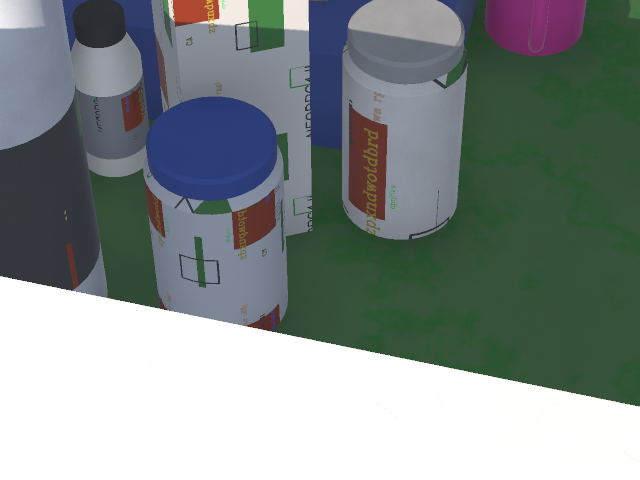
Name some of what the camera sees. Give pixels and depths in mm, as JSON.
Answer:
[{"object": "bottle", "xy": [109, 89], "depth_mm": 922}]

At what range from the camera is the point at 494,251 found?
92.5cm

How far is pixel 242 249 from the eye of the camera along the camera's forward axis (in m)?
0.814

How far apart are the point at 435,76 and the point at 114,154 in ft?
0.732

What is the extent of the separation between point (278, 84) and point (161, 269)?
118 millimetres

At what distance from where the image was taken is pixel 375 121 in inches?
33.99

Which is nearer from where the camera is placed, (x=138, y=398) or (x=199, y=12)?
(x=138, y=398)

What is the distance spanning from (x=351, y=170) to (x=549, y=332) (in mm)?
146

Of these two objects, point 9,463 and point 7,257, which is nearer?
point 9,463

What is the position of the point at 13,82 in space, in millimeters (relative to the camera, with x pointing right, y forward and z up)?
(-144, 737, 74)

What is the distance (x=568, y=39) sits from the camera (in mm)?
1049

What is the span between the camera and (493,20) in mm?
1052

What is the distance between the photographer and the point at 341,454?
359mm

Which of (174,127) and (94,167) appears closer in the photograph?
(174,127)

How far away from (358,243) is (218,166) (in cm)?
16.6

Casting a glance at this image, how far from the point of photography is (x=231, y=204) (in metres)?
0.792

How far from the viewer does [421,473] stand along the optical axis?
356 millimetres

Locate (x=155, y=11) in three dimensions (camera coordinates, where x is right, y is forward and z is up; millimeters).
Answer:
(-91, 869, 127)
